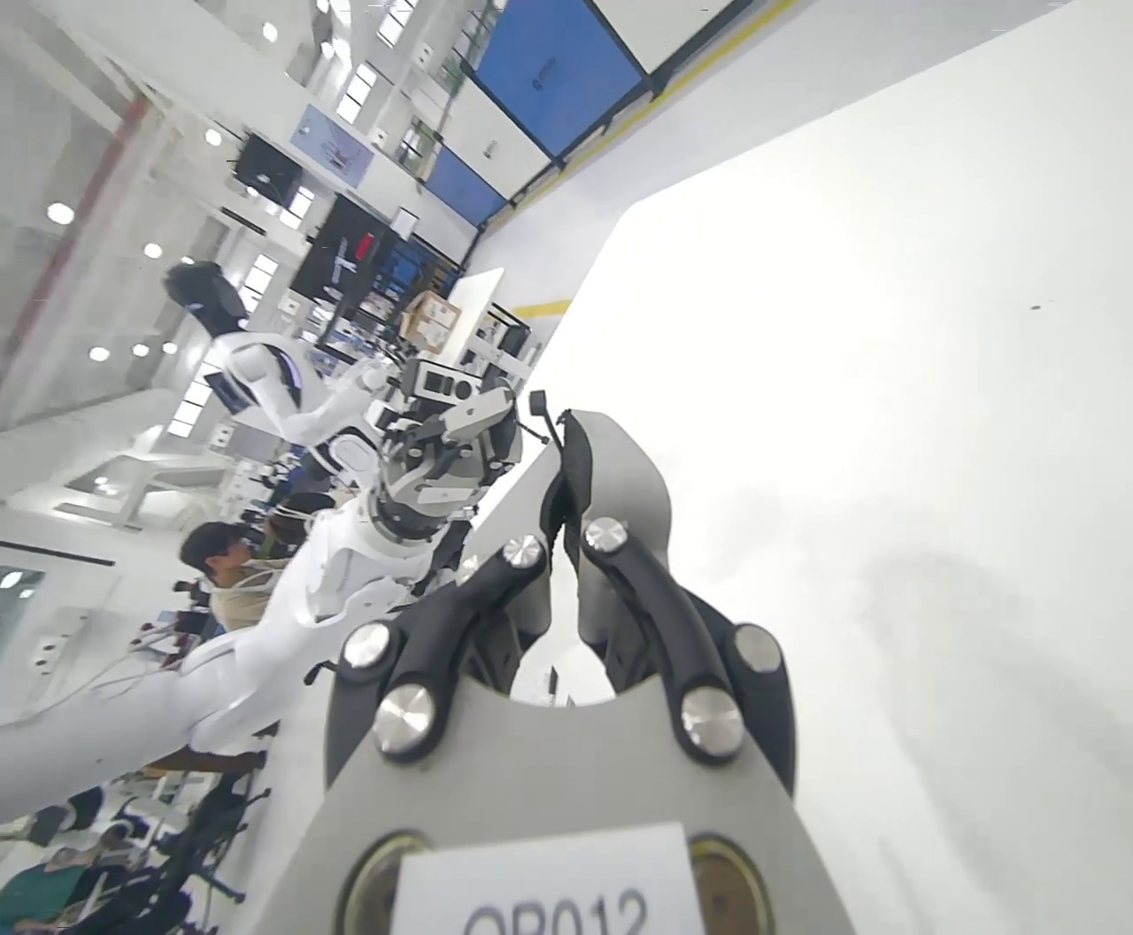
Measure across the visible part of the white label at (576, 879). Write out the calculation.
Actual span ≈ 3.3 cm
Opposite edges: (398, 879), (692, 879)
Apparent span = 692 - 398 = 294 px
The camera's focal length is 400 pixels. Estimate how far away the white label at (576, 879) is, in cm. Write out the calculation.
Distance from the camera = focal length × actual span / apparent span = 400 × 3.3 / 294 = 4.5 cm
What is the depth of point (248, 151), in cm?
361.9
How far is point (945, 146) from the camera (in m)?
0.280
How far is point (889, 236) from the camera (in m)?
0.286
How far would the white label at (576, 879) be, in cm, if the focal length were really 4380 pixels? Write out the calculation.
Distance from the camera = focal length × actual span / apparent span = 4380 × 3.3 / 294 = 49.2 cm
